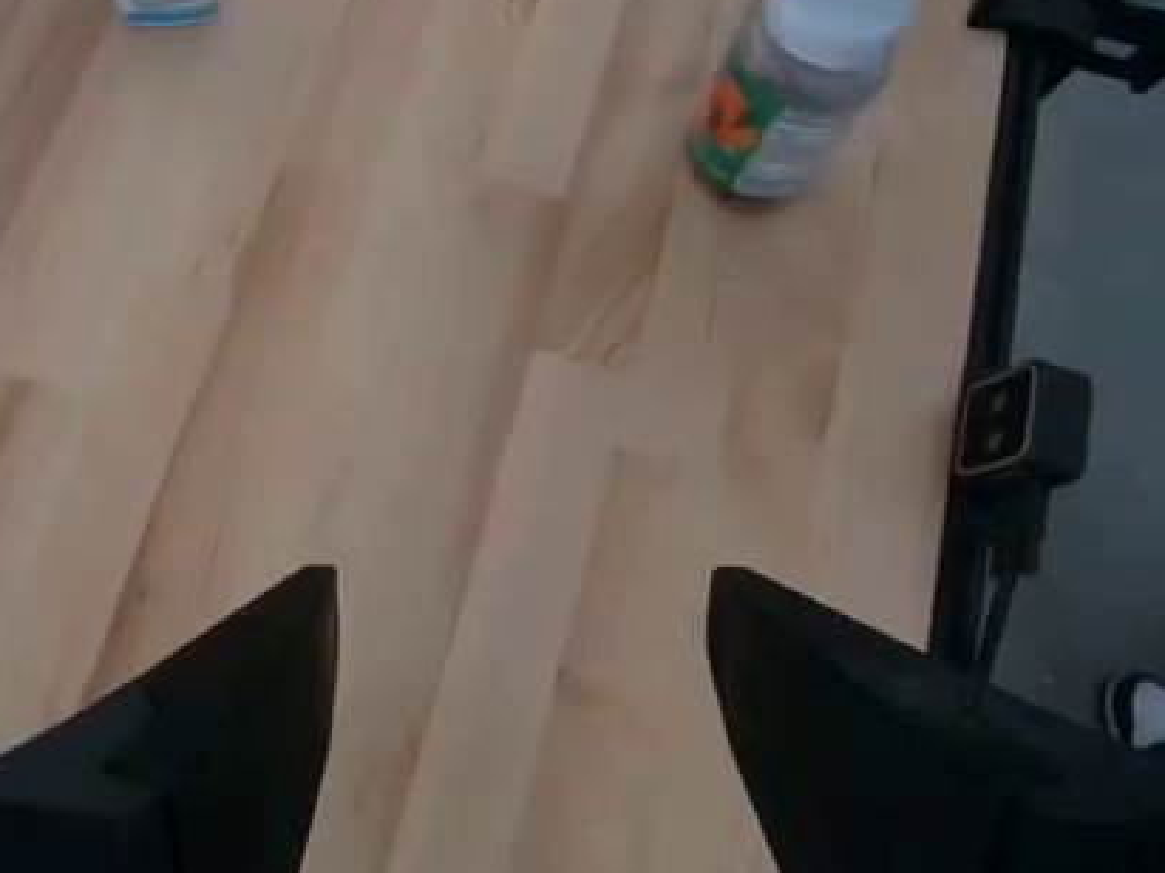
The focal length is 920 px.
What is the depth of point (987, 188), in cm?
45.6
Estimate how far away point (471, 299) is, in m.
0.43
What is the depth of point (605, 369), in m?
0.42
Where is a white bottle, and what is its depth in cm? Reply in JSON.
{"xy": [806, 66], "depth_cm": 35.4}
